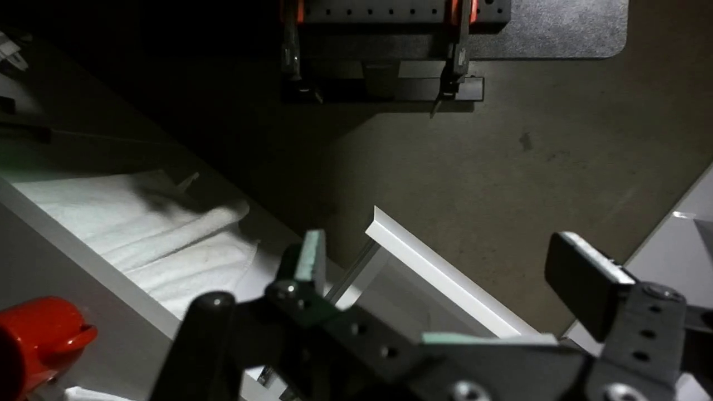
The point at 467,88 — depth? 48.1 in
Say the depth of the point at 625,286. 4.9 in
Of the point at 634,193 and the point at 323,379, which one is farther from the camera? the point at 634,193
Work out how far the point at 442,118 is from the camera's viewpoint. 50.8 in
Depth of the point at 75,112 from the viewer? 36.3 in
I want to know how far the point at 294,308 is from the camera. 4.2 in
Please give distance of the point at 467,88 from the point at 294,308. 48.2 in
